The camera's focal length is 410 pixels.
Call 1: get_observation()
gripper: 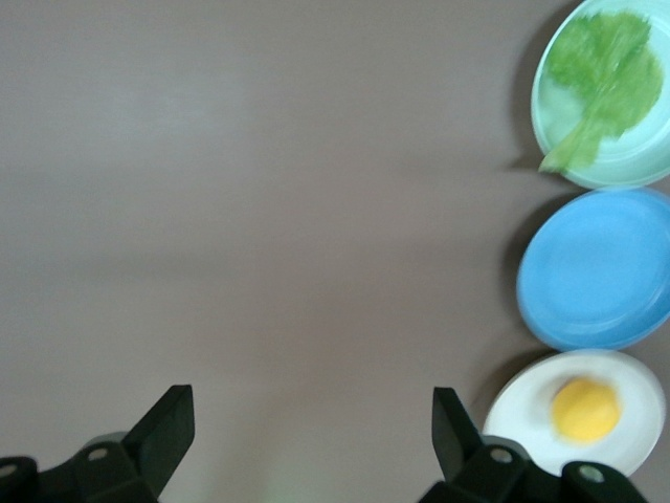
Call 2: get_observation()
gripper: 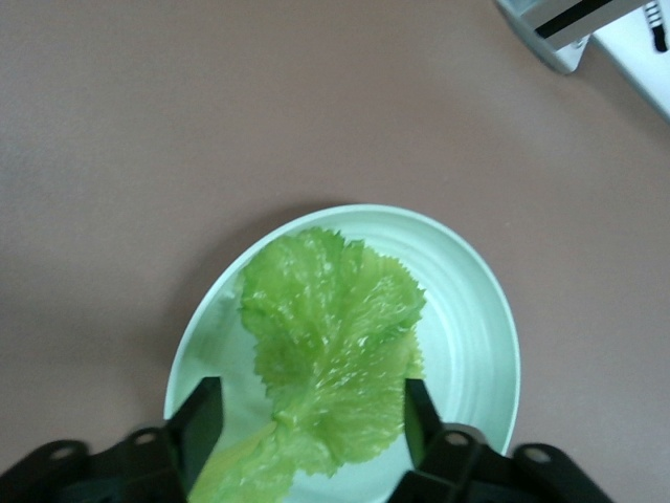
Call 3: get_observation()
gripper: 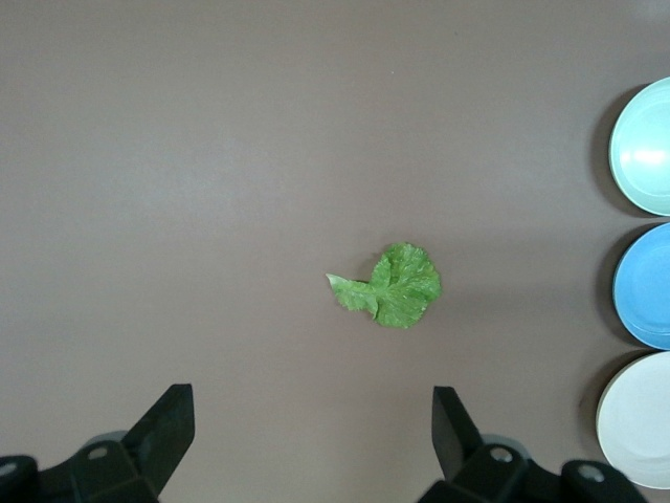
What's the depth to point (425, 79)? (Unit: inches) 23.2
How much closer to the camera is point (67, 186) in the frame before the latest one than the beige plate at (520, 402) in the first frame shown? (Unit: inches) 13.6
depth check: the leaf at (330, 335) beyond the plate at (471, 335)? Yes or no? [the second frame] no
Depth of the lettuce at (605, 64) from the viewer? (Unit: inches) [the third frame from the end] 15.6
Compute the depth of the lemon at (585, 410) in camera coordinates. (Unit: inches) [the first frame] 19.3
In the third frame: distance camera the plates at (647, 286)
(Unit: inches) 24.3
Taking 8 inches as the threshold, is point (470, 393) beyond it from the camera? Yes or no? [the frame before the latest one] yes
